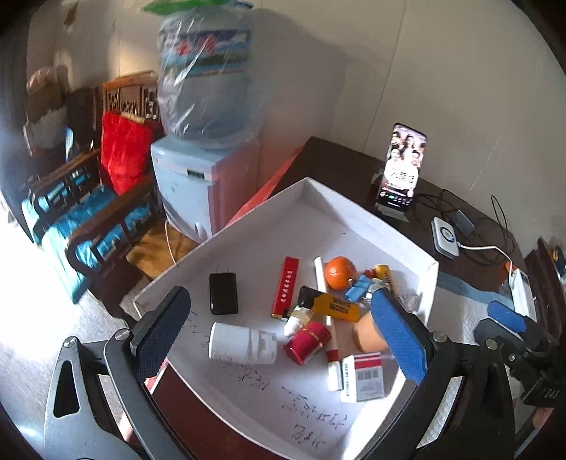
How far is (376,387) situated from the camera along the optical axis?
15.0 centimetres

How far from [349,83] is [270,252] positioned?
0.52 metres

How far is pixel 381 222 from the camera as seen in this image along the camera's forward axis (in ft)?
0.98

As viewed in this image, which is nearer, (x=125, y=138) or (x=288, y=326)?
(x=288, y=326)

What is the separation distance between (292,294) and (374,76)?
577 millimetres

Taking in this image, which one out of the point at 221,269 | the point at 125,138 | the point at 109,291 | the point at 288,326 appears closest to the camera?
the point at 288,326

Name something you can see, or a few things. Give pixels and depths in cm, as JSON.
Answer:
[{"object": "white tray", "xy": [367, 220], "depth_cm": 31.4}]

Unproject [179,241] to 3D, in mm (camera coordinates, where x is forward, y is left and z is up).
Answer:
(740, 372, -38)

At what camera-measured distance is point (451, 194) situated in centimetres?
52.4

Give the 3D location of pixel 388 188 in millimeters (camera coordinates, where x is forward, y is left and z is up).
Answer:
(364, -201, 80)

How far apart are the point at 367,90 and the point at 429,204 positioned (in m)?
0.35

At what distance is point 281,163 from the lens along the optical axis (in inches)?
28.50

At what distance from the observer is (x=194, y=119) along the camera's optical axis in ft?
1.46

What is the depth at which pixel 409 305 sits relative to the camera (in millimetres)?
229

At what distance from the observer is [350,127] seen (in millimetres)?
564

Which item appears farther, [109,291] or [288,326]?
[109,291]

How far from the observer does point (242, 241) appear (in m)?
0.28

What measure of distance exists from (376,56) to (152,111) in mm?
806
